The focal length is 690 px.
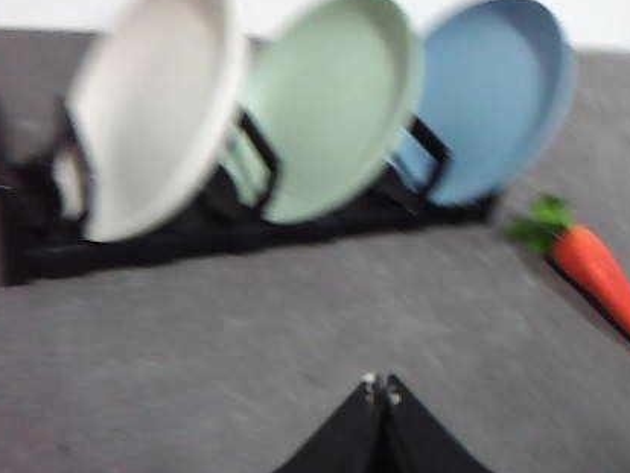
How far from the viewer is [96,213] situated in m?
0.49

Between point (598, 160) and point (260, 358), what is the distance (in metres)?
0.52

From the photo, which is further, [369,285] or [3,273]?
[369,285]

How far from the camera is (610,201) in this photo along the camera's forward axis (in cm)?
70.8

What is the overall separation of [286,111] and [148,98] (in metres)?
0.12

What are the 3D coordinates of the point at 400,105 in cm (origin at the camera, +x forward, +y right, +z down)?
(51.6, 6.4, -9.8)

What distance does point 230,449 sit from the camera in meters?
0.40

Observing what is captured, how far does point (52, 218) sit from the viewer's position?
494 millimetres

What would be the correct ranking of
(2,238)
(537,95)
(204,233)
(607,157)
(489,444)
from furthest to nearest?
(607,157), (537,95), (204,233), (2,238), (489,444)

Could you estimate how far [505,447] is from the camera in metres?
0.43

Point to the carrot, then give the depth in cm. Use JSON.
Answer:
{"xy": [612, 289], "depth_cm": 54.5}

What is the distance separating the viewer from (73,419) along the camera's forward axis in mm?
398

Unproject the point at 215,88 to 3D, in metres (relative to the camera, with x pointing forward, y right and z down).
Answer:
(0.443, -0.061, -0.092)

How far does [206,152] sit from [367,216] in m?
0.19

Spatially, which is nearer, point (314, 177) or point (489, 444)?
point (489, 444)

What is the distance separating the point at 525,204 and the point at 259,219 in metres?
0.28

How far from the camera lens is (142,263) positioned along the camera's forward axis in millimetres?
505

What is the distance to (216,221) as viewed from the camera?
0.54 metres

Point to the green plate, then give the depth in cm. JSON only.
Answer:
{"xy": [329, 102], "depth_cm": 56.8}
